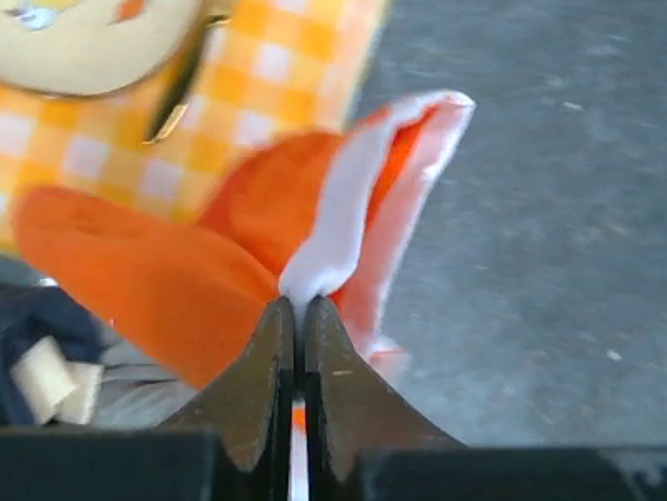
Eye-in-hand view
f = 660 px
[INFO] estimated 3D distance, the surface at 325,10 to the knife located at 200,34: 4 inches
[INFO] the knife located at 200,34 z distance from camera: 18 inches
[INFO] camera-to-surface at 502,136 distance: 20 inches
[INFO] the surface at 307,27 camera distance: 18 inches
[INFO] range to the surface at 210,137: 18 inches
